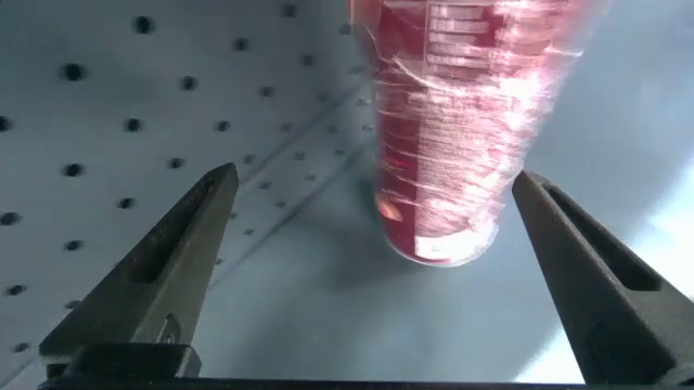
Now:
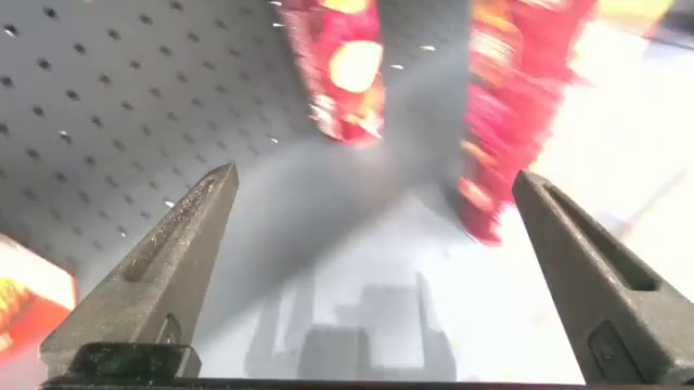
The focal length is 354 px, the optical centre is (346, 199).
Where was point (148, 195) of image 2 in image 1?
hidden
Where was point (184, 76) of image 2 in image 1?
[69, 155]
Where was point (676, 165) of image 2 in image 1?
out of view
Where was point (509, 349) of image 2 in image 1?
out of view
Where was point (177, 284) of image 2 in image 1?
on the gripper
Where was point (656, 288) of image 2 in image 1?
on the gripper
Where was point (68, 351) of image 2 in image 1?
on the gripper
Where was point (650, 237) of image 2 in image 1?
out of view
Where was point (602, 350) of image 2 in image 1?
on the gripper
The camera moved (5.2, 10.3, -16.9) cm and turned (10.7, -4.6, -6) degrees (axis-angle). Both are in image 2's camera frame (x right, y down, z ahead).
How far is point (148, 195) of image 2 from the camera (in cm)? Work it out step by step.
Same point in image 1: hidden, so can't triangulate
Estimated depth ≈ 33.6 cm
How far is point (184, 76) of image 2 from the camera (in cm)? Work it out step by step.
Same point in image 1: (69, 155)
Lens distortion: small
Without the rotation = (69, 155) rotated by (-10.7, 4.6, 6) degrees = (117, 197)
Disparity in y = 197 - 76 = 121 px
Pixels from centre = 197 - 199 = -2 px
Depth = (focal length · move down - pixels from centre · move ahead) / disparity = (354 · 10.3 - (-2) · (-16.9)) / 121 = (3646.2 - 33.8) / 121 = 3612.4 / 121 = 29.9 cm
